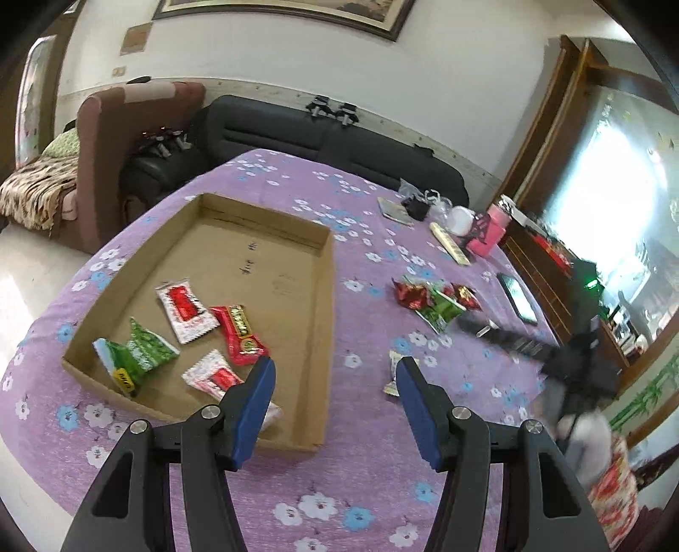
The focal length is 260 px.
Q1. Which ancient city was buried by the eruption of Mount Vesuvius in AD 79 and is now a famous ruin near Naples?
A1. Pompeii

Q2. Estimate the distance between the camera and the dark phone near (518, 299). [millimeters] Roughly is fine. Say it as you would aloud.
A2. Five hundred ten millimetres

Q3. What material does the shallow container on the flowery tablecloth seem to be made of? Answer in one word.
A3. Cardboard

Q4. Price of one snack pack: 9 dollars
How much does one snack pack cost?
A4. One snack pack costs 9 dollars.

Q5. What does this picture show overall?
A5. A gripper reaches over a table with a purple flowered cloth, where small wrapped packets lie in and around a shallow brown box, with a dark sofa behind.

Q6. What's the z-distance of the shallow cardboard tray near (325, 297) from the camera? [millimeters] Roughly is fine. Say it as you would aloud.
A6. Two hundred seventy-seven millimetres

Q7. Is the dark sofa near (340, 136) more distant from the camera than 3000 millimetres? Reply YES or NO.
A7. NO

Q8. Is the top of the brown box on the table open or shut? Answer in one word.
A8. Open

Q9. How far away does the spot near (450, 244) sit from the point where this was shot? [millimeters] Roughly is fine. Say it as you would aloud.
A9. Five hundred sixty-seven millimetres

